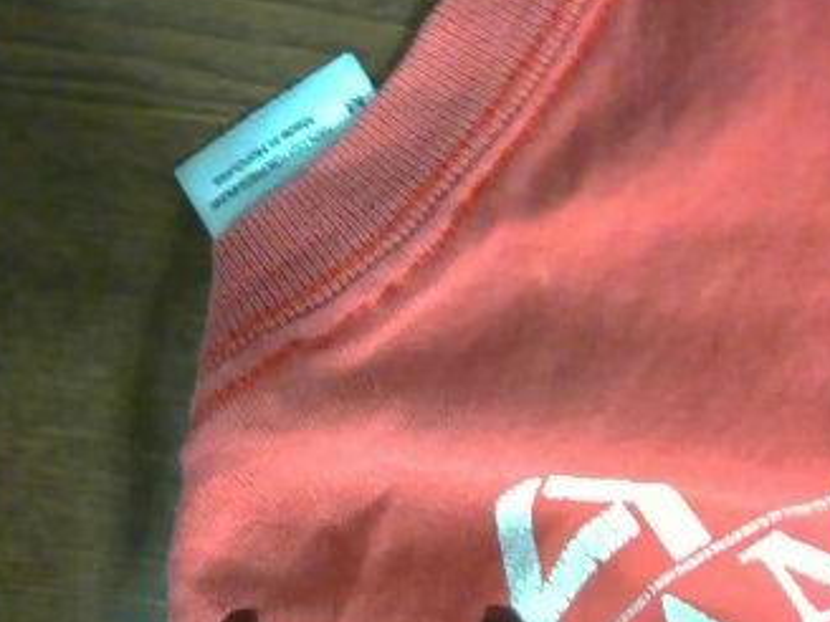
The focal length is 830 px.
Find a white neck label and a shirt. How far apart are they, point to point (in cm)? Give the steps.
White neck label: pixel (277, 145), depth ≈ 12.9 cm
Shirt: pixel (783, 233), depth ≈ 12.5 cm
Offset across the image ≈ 7.9 cm
Depth offset = 12.9 - 12.5 = 0.4 cm
Straight-line distance = √(offset across the image² + depth offset²) = √(7.9² + 0.4²) = 7.9 cm
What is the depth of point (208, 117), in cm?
12.9
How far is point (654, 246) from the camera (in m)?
0.125
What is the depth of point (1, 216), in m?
0.131
